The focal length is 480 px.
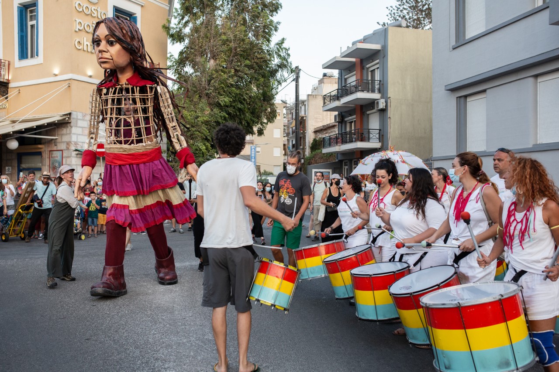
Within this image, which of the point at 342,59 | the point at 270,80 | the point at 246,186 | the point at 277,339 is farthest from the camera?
the point at 342,59

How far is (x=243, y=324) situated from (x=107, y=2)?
58.3ft

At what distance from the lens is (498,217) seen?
377 centimetres

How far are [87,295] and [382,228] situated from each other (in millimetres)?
3680

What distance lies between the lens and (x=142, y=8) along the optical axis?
2009 cm

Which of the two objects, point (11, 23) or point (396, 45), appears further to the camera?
point (396, 45)

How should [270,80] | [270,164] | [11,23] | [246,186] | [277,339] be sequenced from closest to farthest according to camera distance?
[246,186] → [277,339] → [11,23] → [270,80] → [270,164]

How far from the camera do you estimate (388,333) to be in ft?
15.8

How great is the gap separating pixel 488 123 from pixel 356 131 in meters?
15.0

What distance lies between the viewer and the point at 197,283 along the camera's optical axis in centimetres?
665

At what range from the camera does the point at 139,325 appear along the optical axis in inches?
189

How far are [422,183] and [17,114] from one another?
18140 millimetres

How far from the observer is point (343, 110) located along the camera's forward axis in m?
31.8

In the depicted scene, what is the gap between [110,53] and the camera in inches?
219

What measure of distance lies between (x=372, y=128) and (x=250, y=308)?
2554 cm

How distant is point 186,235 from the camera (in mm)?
13656

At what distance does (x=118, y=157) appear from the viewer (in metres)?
5.64

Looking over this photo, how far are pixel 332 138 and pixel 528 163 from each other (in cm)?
2823

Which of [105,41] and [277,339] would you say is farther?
[105,41]

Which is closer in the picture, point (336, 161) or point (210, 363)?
point (210, 363)

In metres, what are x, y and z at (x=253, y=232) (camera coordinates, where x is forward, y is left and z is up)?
(13.02, 0.70, -1.24)

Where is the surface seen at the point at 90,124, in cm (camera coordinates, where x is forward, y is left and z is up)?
(587, 229, 74)

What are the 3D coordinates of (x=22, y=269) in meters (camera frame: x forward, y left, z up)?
(7.67, 4.07, -1.32)
